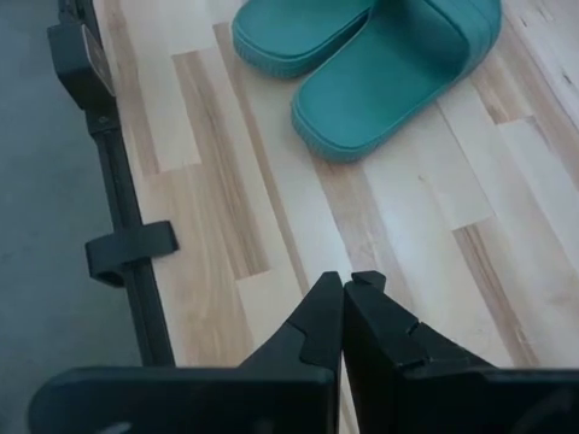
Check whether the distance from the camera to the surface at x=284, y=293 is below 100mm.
no
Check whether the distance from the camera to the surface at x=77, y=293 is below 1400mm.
yes
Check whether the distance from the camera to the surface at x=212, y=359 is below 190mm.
no
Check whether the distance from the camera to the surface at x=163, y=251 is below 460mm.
yes
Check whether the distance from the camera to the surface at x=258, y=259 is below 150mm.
no
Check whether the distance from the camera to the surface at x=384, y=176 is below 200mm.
no
